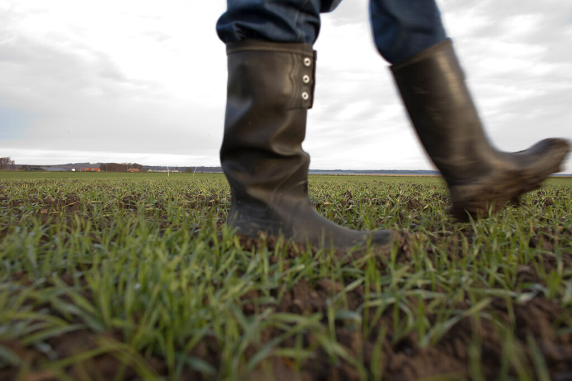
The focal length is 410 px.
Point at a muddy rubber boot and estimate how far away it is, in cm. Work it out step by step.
Pixel: (275, 146)
Opposite edges: (251, 40), (297, 240)
Apparent size = √((297 − 251)² + (240 − 40)²) = 205 px
Physical size ≈ 32.4 cm
Depth = focal length × physical size / apparent size = 410 × 32.4 / 205 = 64.8 cm
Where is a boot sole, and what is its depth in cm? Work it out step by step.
Pixel: (500, 188)
Opposite edges: (450, 212), (569, 149)
Apparent size = √((569 − 450)² + (212 − 149)²) = 135 px
Physical size ≈ 24.4 cm
Depth = focal length × physical size / apparent size = 410 × 24.4 / 135 = 74.1 cm
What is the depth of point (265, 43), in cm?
61.0
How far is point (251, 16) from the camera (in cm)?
60.7
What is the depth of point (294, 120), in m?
0.641
